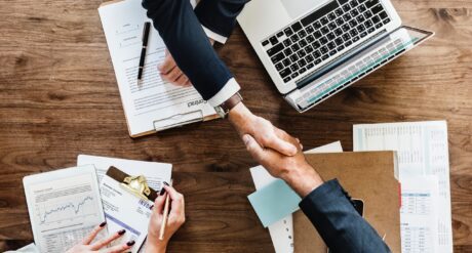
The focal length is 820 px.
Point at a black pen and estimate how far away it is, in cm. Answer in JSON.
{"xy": [144, 49], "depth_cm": 182.6}
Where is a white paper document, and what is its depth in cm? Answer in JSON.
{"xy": [130, 168], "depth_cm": 183.9}
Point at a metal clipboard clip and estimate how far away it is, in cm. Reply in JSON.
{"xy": [179, 120], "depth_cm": 182.9}
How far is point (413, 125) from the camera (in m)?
1.823
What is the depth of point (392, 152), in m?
1.774
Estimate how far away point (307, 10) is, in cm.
178.3
